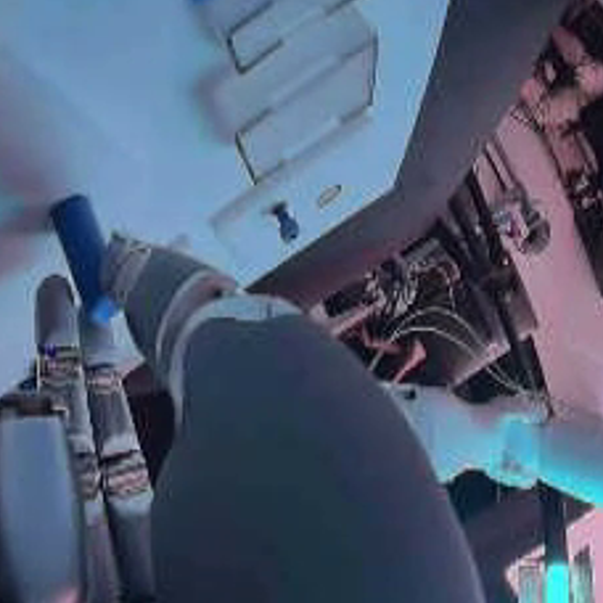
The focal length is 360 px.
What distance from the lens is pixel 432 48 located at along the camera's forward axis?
0.652ft

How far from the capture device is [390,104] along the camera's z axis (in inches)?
8.89

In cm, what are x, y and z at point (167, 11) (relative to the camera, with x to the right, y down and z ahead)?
(-3.5, -7.5, 9.6)

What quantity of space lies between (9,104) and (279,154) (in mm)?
115

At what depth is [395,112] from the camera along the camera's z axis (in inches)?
9.41

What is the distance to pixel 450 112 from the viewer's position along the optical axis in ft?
0.980

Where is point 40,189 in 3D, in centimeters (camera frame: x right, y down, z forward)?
(-9.4, -4.0, 10.9)

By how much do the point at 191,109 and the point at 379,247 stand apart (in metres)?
0.493

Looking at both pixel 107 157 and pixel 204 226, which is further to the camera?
pixel 204 226

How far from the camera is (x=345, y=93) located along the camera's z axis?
15.6 centimetres

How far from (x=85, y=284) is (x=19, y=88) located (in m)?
0.060

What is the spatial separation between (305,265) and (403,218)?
0.577ft

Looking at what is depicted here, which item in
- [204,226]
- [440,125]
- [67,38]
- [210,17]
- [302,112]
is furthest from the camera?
[440,125]

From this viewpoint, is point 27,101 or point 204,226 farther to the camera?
point 204,226

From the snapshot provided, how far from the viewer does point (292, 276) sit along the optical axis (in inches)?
17.56

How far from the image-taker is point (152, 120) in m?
0.126

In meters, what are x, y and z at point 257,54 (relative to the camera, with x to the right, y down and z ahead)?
(-0.011, -0.070, 0.118)

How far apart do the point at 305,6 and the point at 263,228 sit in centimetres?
15.4

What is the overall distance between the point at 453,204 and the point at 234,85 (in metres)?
0.624

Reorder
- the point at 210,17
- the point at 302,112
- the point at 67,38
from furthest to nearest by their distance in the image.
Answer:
the point at 302,112 → the point at 210,17 → the point at 67,38

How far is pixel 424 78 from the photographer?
223 mm

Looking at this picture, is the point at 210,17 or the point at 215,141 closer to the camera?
the point at 210,17

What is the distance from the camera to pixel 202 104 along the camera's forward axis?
137mm
